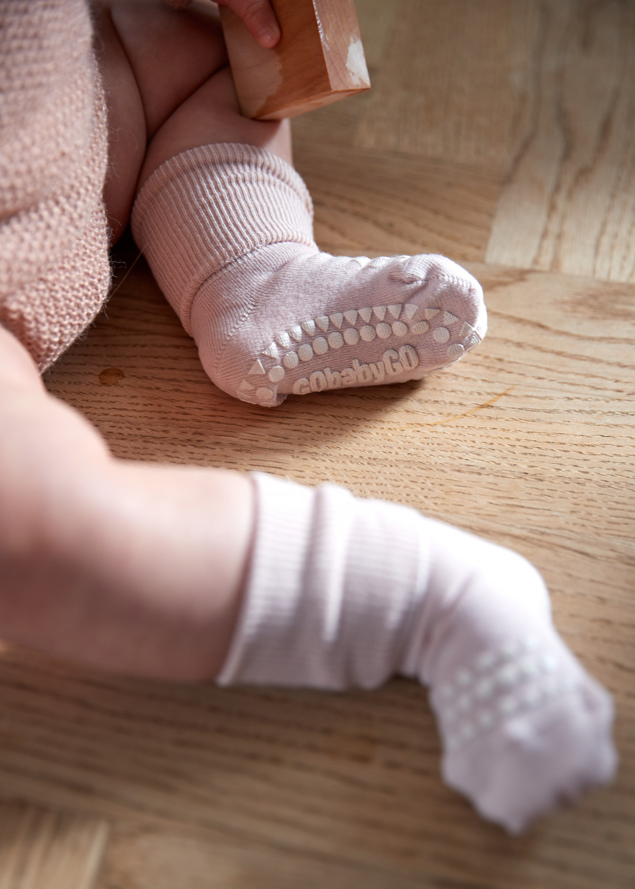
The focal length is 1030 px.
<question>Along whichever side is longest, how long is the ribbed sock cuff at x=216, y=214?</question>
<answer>2.5 inches.</answer>
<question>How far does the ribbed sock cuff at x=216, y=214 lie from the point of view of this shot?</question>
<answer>14.7 inches.</answer>
